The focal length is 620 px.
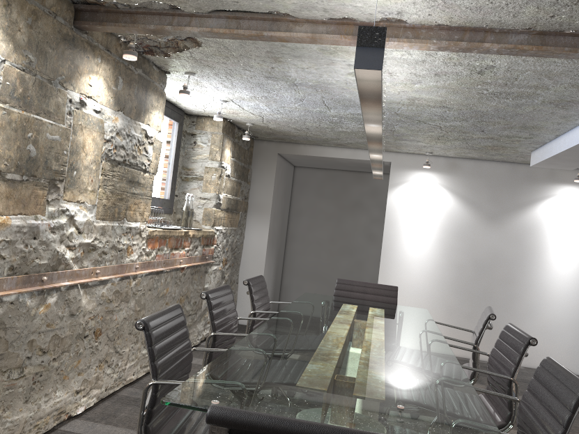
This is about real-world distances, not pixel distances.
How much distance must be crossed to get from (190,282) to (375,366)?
3.13 meters

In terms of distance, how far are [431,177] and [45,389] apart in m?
4.89

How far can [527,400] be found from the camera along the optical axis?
2.29m

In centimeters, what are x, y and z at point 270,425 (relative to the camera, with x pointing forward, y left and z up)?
(120, 4, -40)

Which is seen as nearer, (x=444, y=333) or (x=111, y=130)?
(x=111, y=130)

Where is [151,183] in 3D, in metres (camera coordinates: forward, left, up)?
(4.16, 0.94, 0.23)

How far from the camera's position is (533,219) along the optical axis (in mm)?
6703

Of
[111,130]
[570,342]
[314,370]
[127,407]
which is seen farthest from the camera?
[570,342]

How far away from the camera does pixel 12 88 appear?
2522mm

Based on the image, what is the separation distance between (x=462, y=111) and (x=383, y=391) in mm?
2901

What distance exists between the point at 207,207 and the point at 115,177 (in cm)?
227

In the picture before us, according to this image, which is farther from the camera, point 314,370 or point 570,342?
point 570,342

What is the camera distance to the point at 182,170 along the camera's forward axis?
587 cm

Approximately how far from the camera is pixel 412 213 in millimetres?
6891

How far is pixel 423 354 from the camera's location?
276cm

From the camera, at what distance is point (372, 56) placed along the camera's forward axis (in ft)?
5.17

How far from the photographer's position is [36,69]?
2678mm

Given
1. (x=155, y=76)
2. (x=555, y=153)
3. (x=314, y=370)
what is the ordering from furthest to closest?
(x=555, y=153) → (x=155, y=76) → (x=314, y=370)

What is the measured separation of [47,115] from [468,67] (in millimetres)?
2158

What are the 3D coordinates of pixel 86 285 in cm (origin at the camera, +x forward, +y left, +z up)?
(342, 113, -39)

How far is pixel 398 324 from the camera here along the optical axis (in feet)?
11.8

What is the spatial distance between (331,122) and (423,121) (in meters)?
0.85

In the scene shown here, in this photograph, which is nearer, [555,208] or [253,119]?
[253,119]
